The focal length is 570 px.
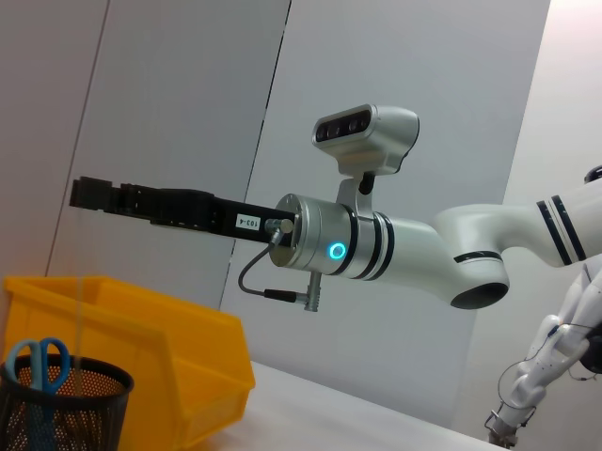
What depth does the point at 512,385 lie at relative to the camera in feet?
6.412

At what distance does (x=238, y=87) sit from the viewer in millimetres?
866

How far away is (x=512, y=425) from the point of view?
6.300 feet

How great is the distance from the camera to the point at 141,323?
1.610 feet

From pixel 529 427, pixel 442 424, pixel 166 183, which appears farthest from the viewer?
pixel 529 427

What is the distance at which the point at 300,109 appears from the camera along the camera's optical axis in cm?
94.8

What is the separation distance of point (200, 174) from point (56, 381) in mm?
466

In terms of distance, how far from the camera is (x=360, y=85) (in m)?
0.917

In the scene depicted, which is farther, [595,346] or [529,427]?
[529,427]

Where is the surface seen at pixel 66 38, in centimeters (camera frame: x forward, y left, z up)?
(55.0, 21.7, 18.1)

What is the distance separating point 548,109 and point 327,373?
195.3cm

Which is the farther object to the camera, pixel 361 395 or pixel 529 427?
pixel 529 427

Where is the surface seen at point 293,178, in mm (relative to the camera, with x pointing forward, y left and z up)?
(946, 3, 81)

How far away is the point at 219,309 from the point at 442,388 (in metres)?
0.379

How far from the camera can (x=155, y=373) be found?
0.483 metres

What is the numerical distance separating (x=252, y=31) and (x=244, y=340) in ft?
1.619

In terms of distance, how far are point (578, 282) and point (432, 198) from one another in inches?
58.98

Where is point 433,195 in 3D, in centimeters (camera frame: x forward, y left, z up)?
(87.6, -21.1, 4.9)

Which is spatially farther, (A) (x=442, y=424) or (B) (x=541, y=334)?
(B) (x=541, y=334)

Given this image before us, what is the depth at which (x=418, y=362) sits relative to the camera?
86.9 cm

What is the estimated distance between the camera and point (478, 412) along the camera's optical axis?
2.502 m

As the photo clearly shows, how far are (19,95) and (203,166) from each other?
0.332m

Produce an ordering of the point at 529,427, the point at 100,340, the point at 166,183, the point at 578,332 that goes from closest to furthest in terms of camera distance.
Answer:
1. the point at 100,340
2. the point at 166,183
3. the point at 578,332
4. the point at 529,427
